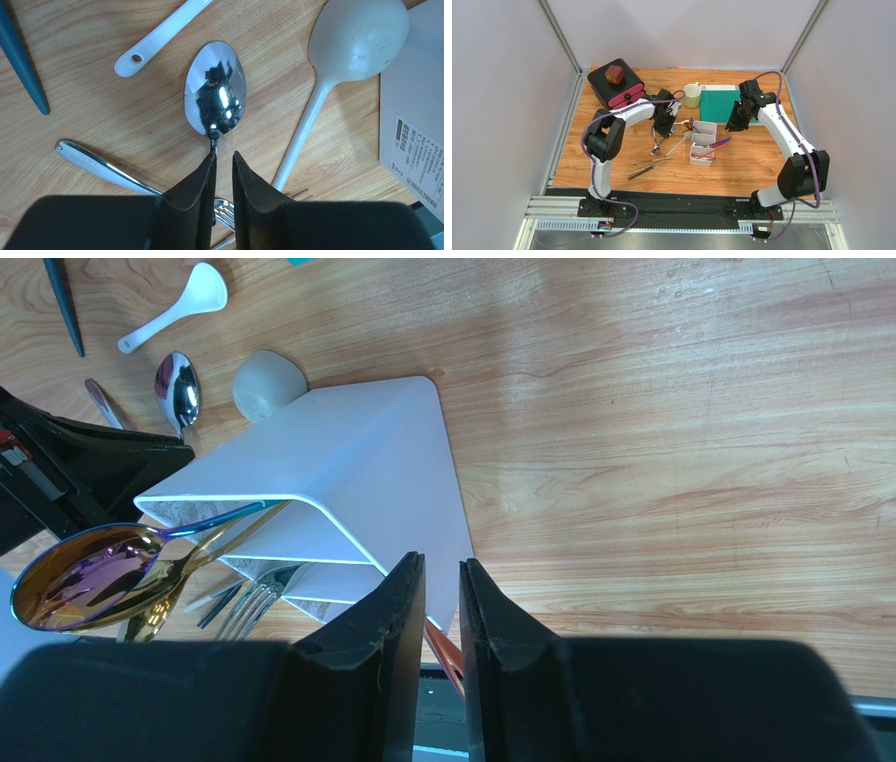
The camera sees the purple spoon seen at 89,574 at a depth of 18 centimetres.
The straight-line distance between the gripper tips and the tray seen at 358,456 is 6 centimetres.
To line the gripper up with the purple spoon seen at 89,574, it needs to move 14 centimetres left.
